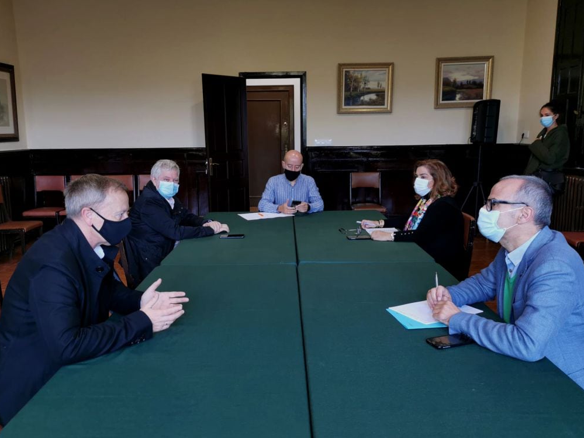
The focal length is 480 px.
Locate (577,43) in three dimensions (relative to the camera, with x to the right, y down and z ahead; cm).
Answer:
(327, -201, 544)

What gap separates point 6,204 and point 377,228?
16.0 feet

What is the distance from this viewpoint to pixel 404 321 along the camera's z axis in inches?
71.6

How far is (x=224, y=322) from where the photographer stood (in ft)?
6.03

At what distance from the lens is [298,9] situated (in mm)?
6840

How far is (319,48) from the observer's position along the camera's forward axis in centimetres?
692

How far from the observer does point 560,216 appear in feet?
18.7

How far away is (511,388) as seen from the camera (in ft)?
4.44

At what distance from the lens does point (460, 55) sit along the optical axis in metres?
6.88

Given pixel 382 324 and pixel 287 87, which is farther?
pixel 287 87

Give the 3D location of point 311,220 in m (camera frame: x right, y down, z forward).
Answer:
(0.16, 0.01, 4.02)

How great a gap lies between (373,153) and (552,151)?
2.60 metres

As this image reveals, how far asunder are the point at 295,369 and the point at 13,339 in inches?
38.3

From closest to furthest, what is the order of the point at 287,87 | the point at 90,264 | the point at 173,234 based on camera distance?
the point at 90,264 < the point at 173,234 < the point at 287,87

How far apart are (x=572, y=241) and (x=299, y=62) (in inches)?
170

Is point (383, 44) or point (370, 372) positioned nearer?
point (370, 372)

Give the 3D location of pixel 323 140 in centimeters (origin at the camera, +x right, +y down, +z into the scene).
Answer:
(48, -119, 720)

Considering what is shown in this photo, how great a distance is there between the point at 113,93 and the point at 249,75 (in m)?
2.04

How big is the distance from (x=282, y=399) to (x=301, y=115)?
6120 millimetres

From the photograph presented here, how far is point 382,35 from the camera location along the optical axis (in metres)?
6.90

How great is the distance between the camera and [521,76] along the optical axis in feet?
22.7

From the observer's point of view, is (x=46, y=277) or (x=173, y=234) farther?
(x=173, y=234)

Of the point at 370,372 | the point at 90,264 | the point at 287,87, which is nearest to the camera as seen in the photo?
the point at 370,372
